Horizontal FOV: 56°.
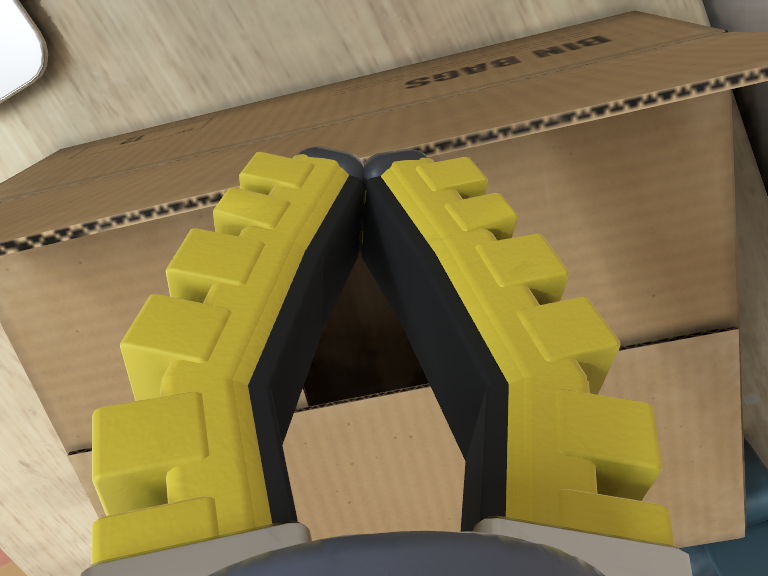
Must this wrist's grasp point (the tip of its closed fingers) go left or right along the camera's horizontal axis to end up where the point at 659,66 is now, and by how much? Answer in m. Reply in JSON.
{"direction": "right", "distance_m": 0.087}

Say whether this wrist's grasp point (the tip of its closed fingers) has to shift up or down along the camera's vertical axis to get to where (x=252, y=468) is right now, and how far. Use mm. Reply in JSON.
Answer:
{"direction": "down", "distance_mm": 26}

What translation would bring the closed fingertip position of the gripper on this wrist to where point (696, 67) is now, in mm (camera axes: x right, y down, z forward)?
(87, -53, 71)

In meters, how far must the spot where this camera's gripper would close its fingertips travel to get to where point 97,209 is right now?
0.112

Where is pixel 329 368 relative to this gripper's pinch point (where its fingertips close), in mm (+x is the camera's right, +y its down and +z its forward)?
(-34, 62, 373)

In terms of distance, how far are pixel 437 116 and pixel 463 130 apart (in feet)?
0.161

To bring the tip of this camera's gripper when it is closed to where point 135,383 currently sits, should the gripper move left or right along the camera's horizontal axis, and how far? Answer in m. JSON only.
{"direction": "left", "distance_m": 0.029}

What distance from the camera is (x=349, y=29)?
1.338ft

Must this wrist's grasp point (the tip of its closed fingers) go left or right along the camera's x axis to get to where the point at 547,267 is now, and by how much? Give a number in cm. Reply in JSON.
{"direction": "right", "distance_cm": 2.7}

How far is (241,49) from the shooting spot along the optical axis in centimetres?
41.3

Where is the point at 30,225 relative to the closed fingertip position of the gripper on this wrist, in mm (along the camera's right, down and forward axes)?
(-97, -11, 82)

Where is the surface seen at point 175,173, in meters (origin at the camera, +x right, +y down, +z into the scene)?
(-0.072, -0.040, 0.249)

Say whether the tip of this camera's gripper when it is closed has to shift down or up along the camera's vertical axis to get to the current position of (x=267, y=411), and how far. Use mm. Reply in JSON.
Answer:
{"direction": "down", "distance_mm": 21}

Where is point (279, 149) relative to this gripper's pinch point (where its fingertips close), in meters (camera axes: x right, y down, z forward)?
(-0.032, -0.040, 0.120)

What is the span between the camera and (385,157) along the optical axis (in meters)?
0.123

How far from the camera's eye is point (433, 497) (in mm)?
382

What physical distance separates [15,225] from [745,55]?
0.212 m

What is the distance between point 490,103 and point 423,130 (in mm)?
39

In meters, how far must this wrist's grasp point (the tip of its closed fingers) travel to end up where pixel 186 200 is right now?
0.077

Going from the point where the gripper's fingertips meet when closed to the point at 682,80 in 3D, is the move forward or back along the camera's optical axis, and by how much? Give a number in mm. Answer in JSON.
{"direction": "forward", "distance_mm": 52}
